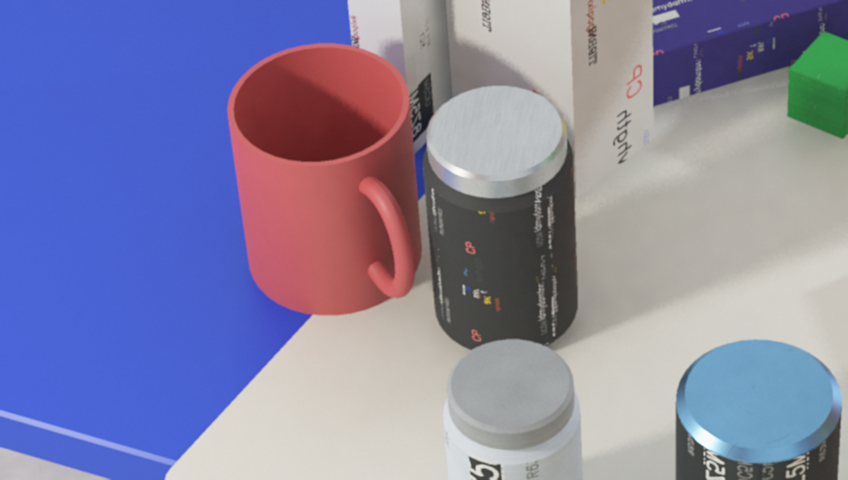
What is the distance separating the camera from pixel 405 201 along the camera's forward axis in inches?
60.22

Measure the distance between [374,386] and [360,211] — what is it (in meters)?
0.089

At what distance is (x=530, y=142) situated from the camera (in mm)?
1451

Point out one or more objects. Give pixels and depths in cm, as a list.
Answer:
- block (821,86): 160.7 cm
- jar (501,217): 144.9 cm

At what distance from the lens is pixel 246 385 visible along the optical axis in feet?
4.994

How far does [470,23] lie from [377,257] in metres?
0.140

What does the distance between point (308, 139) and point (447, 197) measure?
15.1 cm

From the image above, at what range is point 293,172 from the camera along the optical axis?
4.867ft

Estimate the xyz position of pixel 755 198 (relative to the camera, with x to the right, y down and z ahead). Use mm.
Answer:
(175, -22, 1595)

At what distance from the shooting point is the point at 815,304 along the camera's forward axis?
1.538m

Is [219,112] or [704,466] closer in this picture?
[704,466]

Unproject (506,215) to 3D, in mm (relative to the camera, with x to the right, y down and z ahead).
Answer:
(40, -12, 1448)

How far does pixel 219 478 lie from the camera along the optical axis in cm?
147.9

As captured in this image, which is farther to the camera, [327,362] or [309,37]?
[309,37]

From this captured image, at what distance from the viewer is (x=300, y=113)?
5.150ft

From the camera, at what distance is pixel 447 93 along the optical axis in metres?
1.641

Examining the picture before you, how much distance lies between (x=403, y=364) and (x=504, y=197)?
12.5cm
